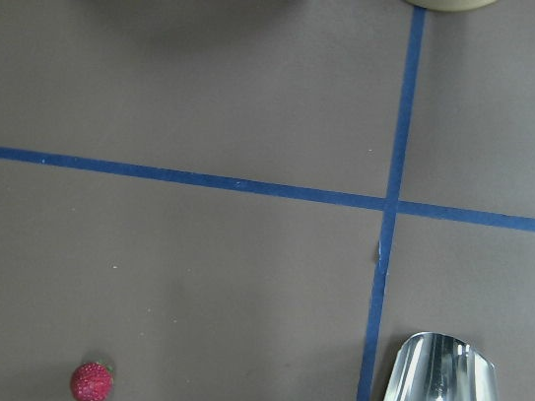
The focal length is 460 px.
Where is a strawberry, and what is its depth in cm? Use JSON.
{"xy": [91, 381], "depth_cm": 35.2}
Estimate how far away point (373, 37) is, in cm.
36.1
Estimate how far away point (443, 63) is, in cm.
35.7
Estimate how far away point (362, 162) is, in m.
0.361
